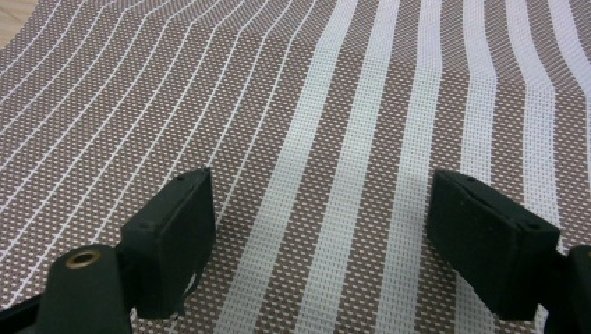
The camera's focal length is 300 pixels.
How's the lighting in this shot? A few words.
Soft and fairly even, slightly dim
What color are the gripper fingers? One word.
Black
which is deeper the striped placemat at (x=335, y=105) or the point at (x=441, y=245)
the striped placemat at (x=335, y=105)
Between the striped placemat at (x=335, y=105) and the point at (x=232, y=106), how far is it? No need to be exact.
around 4 centimetres
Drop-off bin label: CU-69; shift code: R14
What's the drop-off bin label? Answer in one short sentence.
The drop-off bin label is CU-69.
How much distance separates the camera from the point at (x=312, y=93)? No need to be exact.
around 13 centimetres
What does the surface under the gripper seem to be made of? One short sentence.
It looks like a woven fabric or textile mat.
